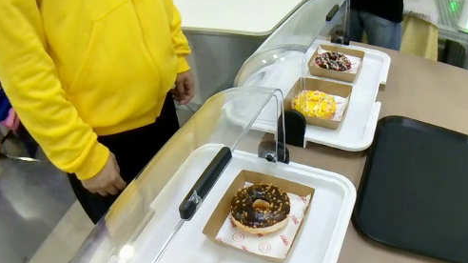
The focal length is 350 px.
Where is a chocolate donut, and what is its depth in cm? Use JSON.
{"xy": [259, 206], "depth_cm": 52.9}
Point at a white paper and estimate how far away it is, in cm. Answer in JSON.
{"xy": [274, 244], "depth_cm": 50.7}
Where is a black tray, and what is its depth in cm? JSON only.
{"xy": [426, 203], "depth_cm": 55.9}
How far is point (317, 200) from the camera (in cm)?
56.3
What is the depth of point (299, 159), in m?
0.642
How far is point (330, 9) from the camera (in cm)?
78.0
